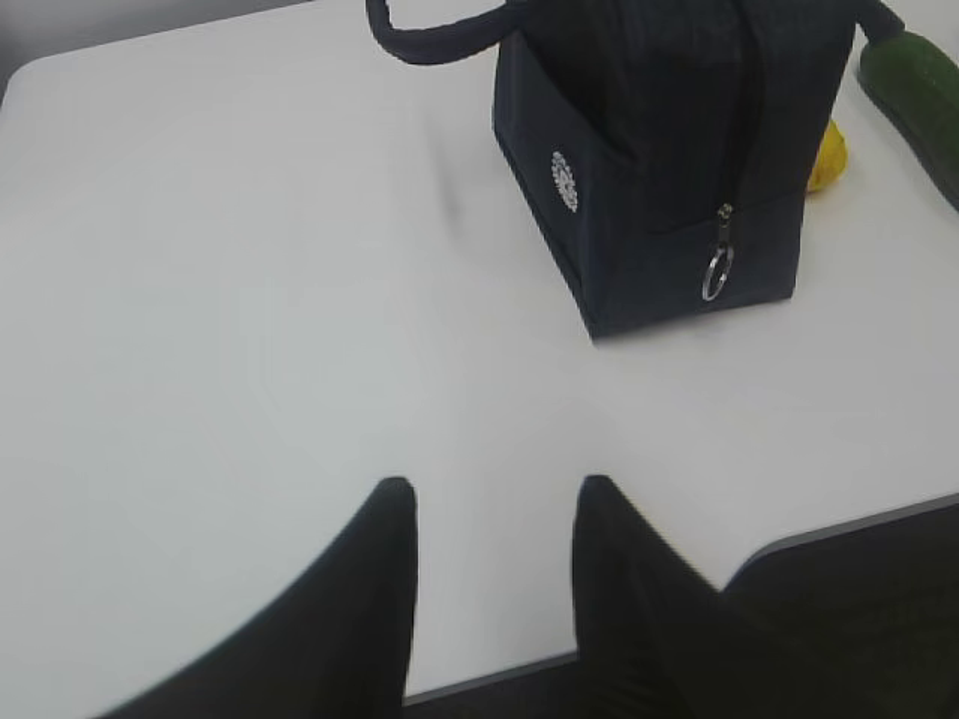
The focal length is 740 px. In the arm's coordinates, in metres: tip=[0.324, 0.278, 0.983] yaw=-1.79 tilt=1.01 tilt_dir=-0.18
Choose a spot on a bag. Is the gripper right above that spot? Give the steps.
Bag: at (660, 150)
Where the gripper would land: below the picture
Gap right in the picture ~ 0.069 m
Gap up in the picture ~ 0.214 m
Picture right, in the arm's axes = (cos(yaw), sin(yaw)) = (cos(-1.79), sin(-1.79)) = (-0.217, -0.976)
Picture up, in the arm's axes = (-sin(yaw), cos(yaw)) = (0.976, -0.217)
Move = gap right * picture right + gap up * picture up = 0.069 * (-0.217, -0.976) + 0.214 * (0.976, -0.217) = (0.194, -0.114) m
Target = tip + move = (0.324, 0.278) + (0.194, -0.114) = (0.518, 0.164) m
Length of the move = sqrt(0.194**2 + (-0.114)**2) = 0.225 m
Lined up (within 0.02 m)? 0.225 >= 0.02, so no
